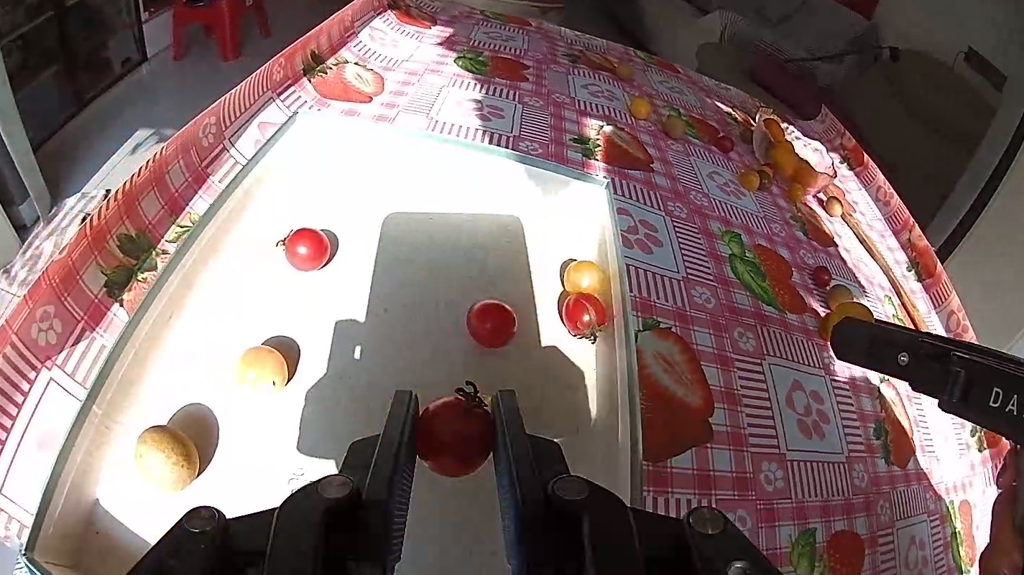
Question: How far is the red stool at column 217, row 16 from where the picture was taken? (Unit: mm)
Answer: 1465 millimeters

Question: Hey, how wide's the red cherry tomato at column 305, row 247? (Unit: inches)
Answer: 0.9 inches

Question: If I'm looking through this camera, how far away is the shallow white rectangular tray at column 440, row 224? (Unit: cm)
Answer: 25.6 centimeters

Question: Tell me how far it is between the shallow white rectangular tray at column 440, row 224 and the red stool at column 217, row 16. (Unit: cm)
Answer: 196.5 centimeters

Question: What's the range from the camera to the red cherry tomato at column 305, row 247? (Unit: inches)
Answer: 8.1 inches

